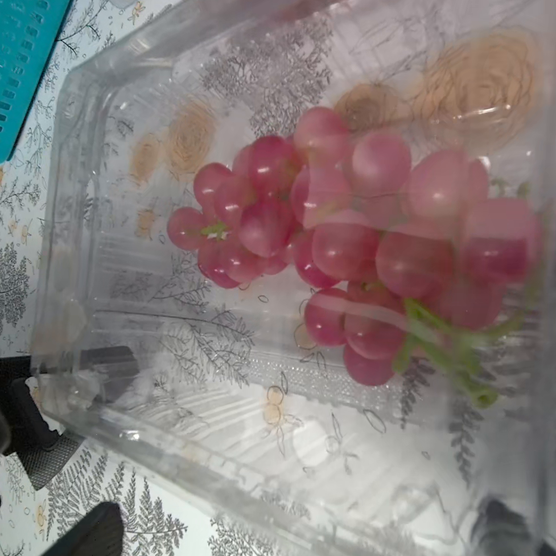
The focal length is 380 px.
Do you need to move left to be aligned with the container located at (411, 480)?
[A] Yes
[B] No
B
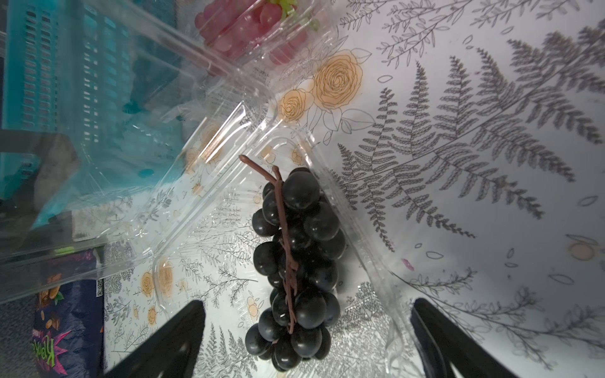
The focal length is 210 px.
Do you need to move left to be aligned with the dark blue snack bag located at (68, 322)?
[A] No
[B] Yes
B
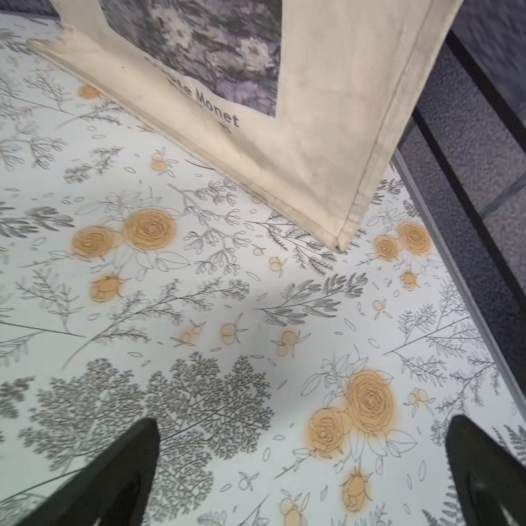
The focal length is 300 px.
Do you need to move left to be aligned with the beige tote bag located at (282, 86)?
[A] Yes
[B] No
A
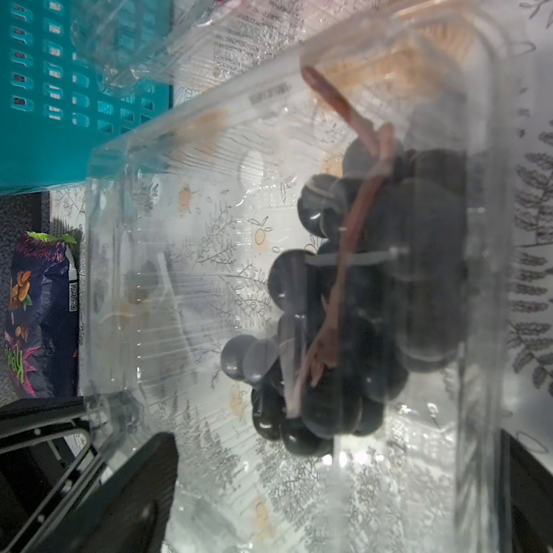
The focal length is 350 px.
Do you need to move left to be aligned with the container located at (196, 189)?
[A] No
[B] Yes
B
